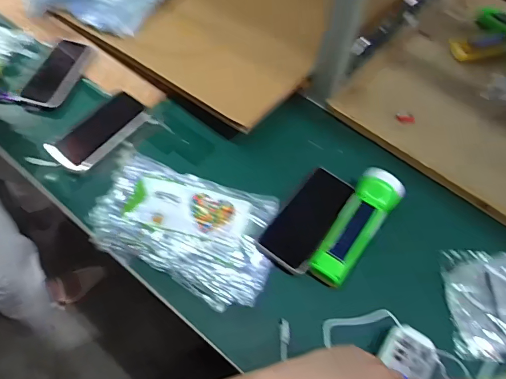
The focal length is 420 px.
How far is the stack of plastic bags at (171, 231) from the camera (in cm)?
56.4
